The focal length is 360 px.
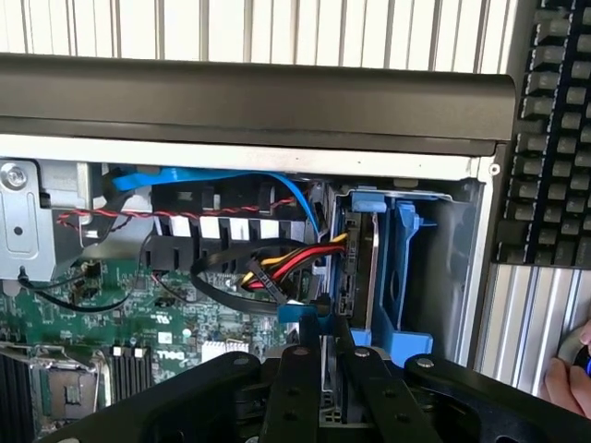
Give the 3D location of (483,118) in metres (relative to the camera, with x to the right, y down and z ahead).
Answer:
(0.084, -0.047, 0.160)

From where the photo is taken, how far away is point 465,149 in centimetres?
16.3

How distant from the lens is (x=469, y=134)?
0.161 meters

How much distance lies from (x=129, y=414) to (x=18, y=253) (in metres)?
0.242

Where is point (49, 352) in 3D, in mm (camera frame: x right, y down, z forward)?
(-247, 127, 361)

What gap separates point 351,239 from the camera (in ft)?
0.600

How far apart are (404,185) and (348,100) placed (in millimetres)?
49

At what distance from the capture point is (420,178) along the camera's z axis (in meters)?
0.167

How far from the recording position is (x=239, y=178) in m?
0.238

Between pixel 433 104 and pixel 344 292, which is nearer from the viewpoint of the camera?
pixel 433 104

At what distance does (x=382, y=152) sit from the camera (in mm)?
167

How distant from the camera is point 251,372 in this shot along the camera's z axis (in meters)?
0.096

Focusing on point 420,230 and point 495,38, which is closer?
point 420,230

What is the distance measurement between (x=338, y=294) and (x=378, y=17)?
255mm

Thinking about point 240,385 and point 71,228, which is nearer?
point 240,385

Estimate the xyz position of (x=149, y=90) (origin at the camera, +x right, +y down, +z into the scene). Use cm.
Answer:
(-6.6, -6.1, 16.3)

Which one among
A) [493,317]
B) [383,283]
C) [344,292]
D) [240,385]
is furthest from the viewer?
[493,317]

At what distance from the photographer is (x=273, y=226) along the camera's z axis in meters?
0.246

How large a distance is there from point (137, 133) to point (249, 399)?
130 mm

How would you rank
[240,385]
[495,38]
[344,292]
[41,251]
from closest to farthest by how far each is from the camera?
[240,385] → [344,292] → [41,251] → [495,38]

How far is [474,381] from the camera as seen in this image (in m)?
0.091

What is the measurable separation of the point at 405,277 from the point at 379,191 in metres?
0.062

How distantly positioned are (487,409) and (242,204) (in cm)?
18.3
